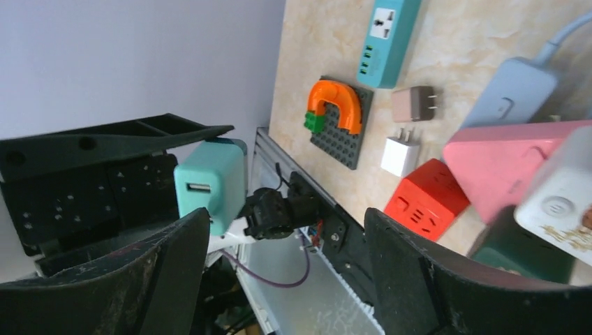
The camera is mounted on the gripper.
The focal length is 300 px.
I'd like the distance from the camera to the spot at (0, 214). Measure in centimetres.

Depth: 16 centimetres.

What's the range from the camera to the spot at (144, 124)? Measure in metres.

That's 0.20 metres.

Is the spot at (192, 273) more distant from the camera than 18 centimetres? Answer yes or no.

No

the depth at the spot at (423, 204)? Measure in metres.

0.28 metres.

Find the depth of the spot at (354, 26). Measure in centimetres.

Depth: 46 centimetres.

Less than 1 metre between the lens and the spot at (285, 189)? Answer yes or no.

Yes

